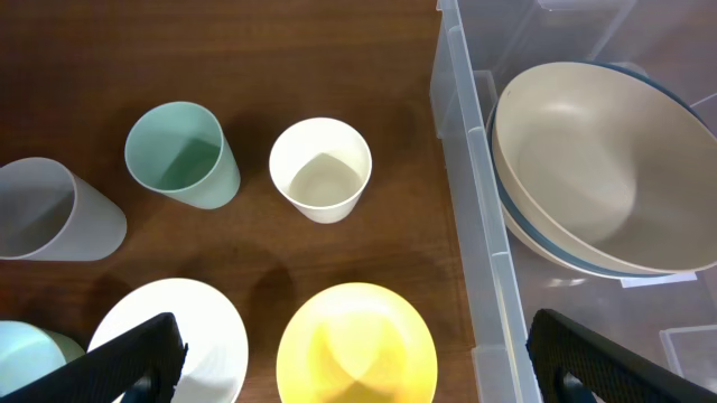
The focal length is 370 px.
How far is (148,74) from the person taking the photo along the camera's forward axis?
0.397 metres

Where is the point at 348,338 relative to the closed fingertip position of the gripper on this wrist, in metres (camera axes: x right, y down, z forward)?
(-0.009, 0.084, 0.219)

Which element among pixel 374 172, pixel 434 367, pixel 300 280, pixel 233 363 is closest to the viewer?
pixel 434 367

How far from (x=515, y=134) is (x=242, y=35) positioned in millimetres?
320

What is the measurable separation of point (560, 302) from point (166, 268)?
0.363m

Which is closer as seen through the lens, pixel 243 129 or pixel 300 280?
pixel 300 280

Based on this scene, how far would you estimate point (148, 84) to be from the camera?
393 mm

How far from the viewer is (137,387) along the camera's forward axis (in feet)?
0.264

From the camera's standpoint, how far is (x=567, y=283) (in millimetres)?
334

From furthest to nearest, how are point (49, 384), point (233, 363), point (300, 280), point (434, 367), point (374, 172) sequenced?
point (374, 172), point (300, 280), point (233, 363), point (434, 367), point (49, 384)

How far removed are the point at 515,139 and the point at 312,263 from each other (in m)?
0.231

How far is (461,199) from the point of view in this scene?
32.4cm

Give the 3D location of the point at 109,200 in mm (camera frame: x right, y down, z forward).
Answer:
(-225, -1, 324)

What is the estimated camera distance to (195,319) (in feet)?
1.005

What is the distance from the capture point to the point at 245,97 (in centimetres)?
39.0

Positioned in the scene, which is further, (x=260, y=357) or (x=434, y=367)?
(x=260, y=357)

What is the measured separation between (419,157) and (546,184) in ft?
0.421

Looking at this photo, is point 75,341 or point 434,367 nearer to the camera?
point 434,367

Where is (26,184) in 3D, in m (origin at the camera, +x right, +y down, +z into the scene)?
(-0.266, -0.015, 0.286)

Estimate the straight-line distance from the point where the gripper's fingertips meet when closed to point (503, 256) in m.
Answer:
0.140

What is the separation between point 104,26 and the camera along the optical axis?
0.416 meters

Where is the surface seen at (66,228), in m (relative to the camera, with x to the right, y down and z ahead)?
(-0.210, 0.019, 0.258)

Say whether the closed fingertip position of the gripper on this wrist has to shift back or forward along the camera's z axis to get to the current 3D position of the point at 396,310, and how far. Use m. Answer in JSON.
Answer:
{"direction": "forward", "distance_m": 0.199}

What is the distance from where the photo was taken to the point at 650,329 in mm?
323

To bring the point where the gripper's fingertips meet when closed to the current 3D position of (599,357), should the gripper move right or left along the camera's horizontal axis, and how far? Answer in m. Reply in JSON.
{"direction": "right", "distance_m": 0.047}

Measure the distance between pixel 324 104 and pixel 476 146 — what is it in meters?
0.204

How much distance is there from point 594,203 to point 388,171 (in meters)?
0.206
